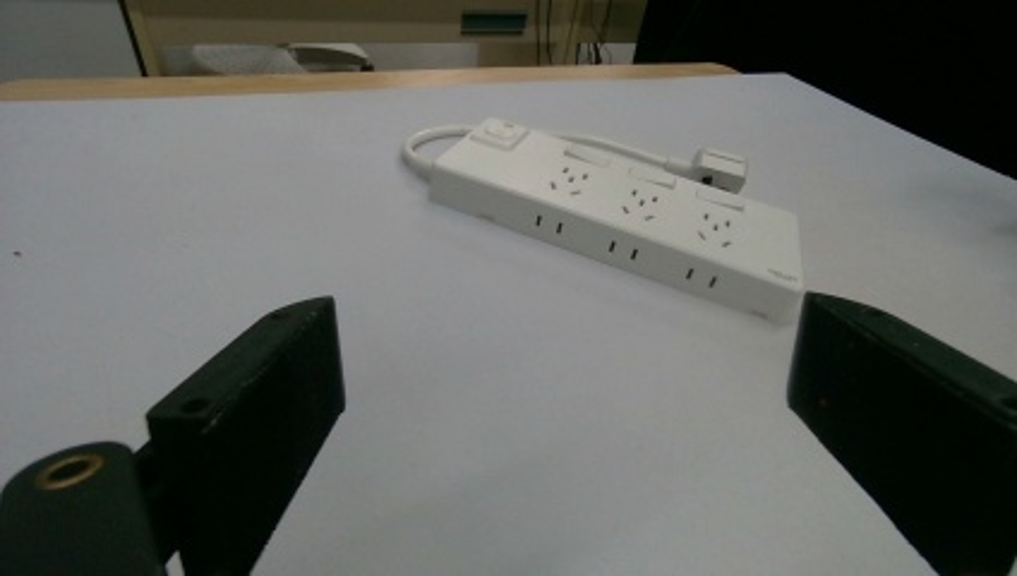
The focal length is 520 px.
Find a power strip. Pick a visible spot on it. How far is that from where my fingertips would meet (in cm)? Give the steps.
Where the fingertips would meet: pixel (553, 322), depth: about 11.4 cm
Power strip: pixel (588, 198), depth: about 29.9 cm
Ahead = object depth - fingertip depth = 29.9 - 11.4 = 18.5 cm
Right of the fingertips: about 3.6 cm
Down from the fingertips: about -5.9 cm
Straight-line distance = sqrt(ahead^2 + right^2 + down^2) = sqrt(18.5^2 + 3.6^2 + (-5.9)^2) = 19.7 cm
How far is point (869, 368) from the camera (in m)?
0.079
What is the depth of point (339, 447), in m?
0.187
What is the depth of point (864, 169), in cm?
45.9
